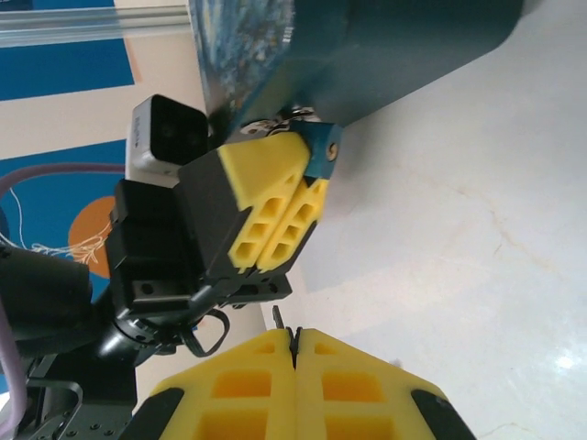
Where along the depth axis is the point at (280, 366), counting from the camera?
approx. 7.2 centimetres
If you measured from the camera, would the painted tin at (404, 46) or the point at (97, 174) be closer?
the painted tin at (404, 46)
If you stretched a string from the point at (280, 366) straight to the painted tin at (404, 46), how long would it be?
approx. 9.5 centimetres
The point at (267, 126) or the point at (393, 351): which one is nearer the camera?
the point at (267, 126)
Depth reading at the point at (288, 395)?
approx. 6.3 centimetres
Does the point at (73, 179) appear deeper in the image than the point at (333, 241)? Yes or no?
yes
